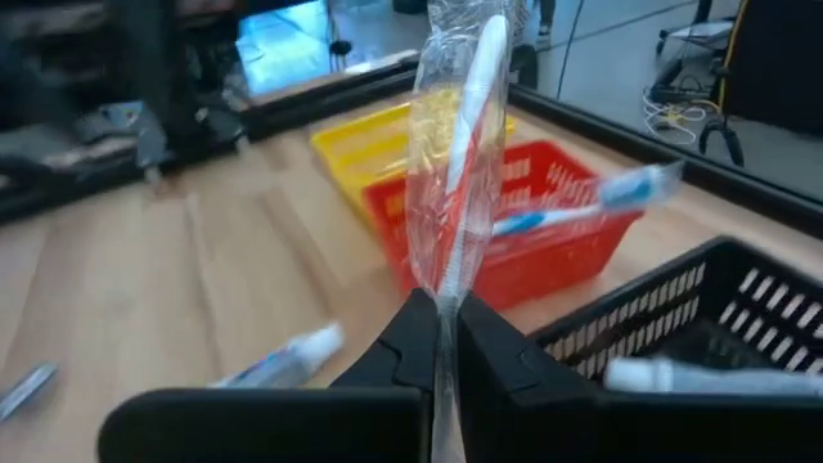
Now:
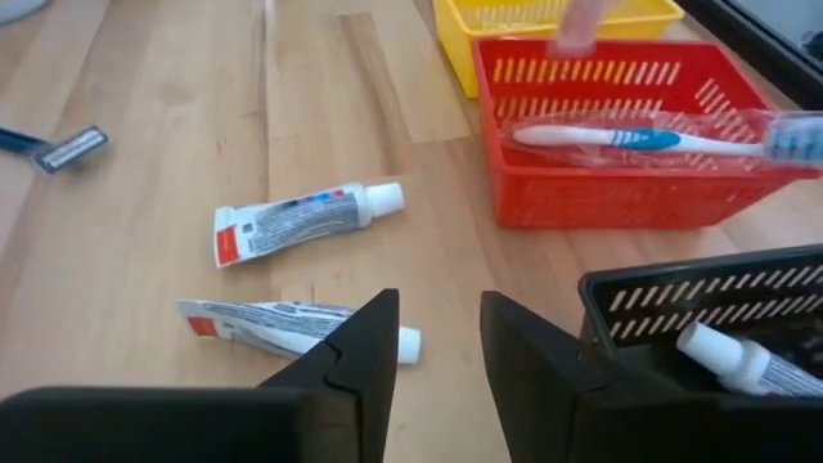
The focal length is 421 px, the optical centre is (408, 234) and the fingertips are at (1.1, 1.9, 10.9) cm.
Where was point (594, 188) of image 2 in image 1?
[503, 272]
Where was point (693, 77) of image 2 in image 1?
[541, 165]
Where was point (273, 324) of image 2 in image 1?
out of view
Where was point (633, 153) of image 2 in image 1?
[519, 235]
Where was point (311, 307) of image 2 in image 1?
out of view
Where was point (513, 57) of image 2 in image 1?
[398, 193]
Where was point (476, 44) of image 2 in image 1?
[365, 192]
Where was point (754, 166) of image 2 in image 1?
[605, 219]
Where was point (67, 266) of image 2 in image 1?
out of view
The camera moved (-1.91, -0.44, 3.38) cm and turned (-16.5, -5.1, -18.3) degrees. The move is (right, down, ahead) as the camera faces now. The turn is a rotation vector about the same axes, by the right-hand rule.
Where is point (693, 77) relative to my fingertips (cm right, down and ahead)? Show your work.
Match in image 1: (541, 165)
Lens distortion: small
Without the rotation = (541, 165) rotated by (16.5, 5.1, 18.3) degrees = (633, 87)
Shift in x = 633 - 693 = -60 px
Pixels from centre = 633 - 408 = 225 px
Depth = (focal length * move right - pixels from centre * move ahead) / shift = (421 * (-1.91) - 225 * 3.38) / (-60) = (-804.11 - 760.5) / (-60) = -1564.61 / (-60) = 26.1 cm
Right of the camera: about 18.0 cm
Down from the camera: about -9.8 cm
From the fingertips = (right, down, depth) - fingertips = (18.0, -9.8, 26.1) - (1.1, 1.9, 10.9) = (16.9, -11.7, 15.2) cm
Would closing now pinch that exact spot? no
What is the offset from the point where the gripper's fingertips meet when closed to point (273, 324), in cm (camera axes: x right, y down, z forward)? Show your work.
Match in image 1: out of view, so can't triangulate
Estimated depth: about 17.2 cm
Right of the camera = (x - centre x) * depth / focal length = (273 - 408) * 17.2 / 421 = -5.5 cm
Down from the camera = (y - centre y) * depth / focal length = (324 - 234) * 17.2 / 421 = 3.7 cm
From the fingertips = (right, down, depth) - fingertips = (-5.5, 3.7, 17.2) - (1.1, 1.9, 10.9) = (-6.6, 1.8, 6.3) cm
Would closing now pinch that exact spot? no
